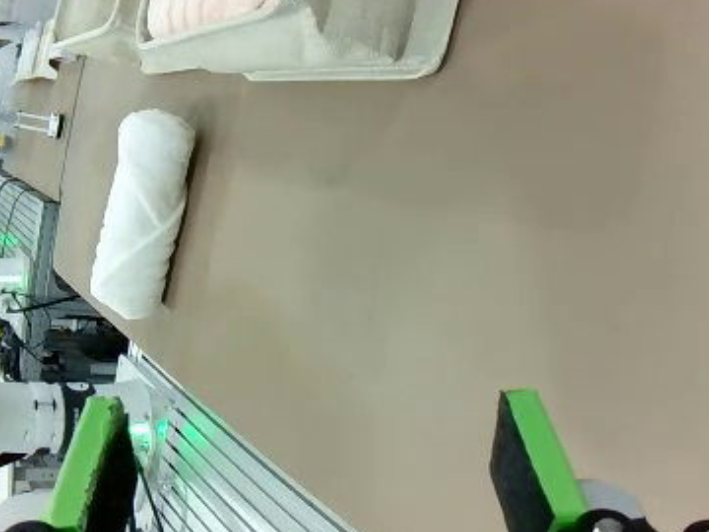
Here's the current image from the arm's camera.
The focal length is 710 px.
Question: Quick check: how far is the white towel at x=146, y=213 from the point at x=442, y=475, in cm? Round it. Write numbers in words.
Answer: Forty-two centimetres.

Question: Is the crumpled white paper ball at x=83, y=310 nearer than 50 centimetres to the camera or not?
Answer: Not visible.

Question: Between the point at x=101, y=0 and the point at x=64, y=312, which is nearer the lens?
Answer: The point at x=101, y=0.

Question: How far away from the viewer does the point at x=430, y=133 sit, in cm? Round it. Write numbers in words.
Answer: Forty-six centimetres.

